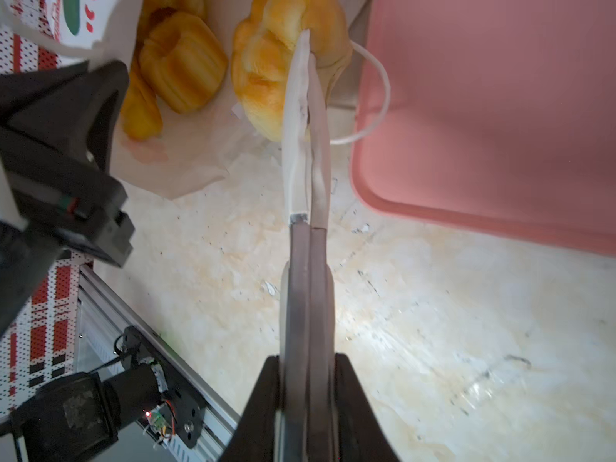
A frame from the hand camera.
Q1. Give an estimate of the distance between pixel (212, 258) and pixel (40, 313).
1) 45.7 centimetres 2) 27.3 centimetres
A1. 1

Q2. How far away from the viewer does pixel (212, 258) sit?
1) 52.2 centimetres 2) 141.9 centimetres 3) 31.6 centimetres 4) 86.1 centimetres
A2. 3

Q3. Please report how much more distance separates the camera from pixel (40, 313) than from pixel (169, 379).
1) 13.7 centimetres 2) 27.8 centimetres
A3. 1

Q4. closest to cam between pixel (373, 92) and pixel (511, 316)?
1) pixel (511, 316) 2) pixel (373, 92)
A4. 1

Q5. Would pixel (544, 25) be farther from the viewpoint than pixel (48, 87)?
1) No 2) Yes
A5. 2

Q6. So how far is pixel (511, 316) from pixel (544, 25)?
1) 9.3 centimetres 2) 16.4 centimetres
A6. 2

